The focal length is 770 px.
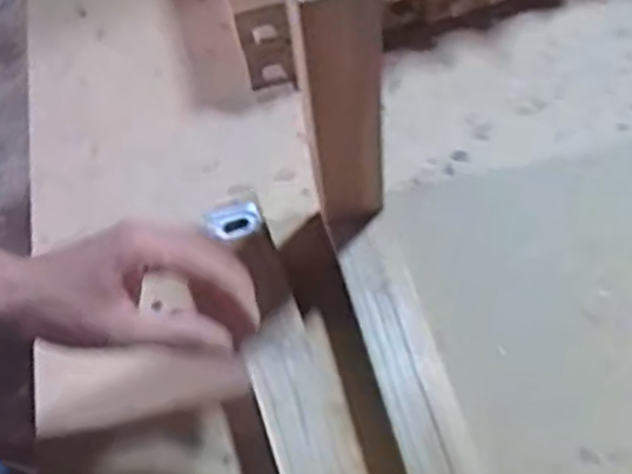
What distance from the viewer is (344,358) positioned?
579mm

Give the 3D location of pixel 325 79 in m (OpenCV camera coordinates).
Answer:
(0.006, -0.092, 0.449)

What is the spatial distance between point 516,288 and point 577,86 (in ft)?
0.702

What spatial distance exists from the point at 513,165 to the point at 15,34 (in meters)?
1.918

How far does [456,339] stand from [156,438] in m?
0.225

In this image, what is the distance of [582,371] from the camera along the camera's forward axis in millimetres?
555

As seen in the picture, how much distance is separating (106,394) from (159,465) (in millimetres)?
67

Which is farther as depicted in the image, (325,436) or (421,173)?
(421,173)

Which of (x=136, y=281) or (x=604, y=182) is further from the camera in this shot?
(x=604, y=182)

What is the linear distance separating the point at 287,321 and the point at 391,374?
0.081 metres

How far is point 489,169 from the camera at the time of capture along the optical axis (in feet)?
2.138

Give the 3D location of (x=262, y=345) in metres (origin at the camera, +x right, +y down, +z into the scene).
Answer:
(-0.036, 0.074, 0.533)

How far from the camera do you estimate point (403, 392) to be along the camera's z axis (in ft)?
1.695

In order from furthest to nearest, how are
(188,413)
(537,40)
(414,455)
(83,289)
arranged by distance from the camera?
(537,40) → (188,413) → (414,455) → (83,289)

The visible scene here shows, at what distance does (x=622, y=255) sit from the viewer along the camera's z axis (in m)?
0.597

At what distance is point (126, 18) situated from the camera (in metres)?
0.778

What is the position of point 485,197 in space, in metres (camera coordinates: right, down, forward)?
(0.141, -0.033, 0.633)

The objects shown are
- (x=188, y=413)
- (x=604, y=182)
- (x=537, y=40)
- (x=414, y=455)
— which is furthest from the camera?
(x=537, y=40)

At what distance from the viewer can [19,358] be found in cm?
144.4

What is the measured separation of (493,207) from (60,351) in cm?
35.2

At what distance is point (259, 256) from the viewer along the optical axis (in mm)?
578

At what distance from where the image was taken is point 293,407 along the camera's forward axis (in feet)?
1.695

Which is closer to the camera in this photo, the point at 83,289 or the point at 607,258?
the point at 83,289
